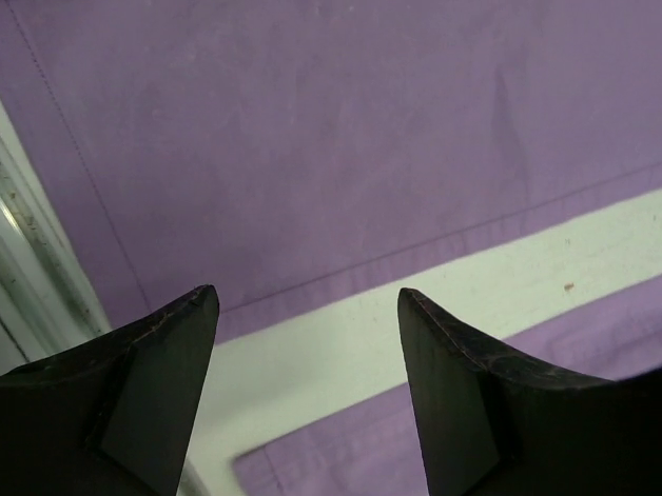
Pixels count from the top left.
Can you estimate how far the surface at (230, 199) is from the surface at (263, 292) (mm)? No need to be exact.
51 mm
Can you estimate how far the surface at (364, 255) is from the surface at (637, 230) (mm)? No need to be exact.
181 mm
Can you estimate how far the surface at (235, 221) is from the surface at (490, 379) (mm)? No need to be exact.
159 mm
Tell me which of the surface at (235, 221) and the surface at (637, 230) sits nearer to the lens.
The surface at (235, 221)
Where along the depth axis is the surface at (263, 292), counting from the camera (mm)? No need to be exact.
216 mm
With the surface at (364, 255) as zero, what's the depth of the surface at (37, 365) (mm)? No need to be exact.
-148 mm
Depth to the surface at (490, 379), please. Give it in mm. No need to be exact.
69 mm
